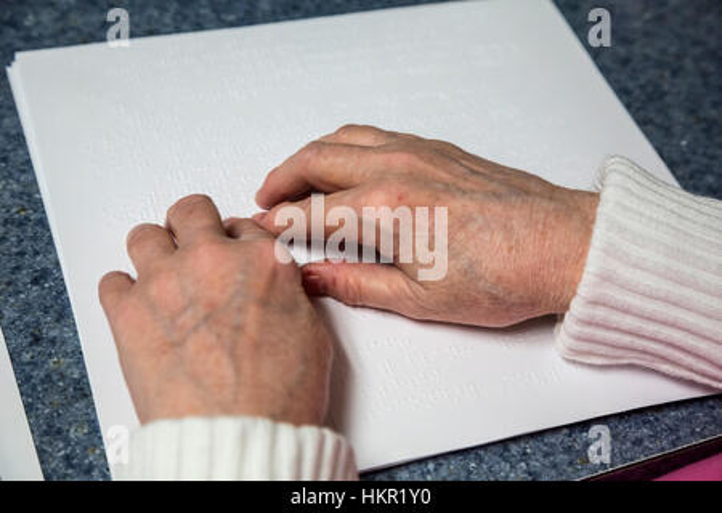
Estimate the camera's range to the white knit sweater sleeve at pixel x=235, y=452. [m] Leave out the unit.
0.531
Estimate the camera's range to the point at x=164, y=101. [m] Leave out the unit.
0.706
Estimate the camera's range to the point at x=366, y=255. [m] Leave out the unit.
0.653
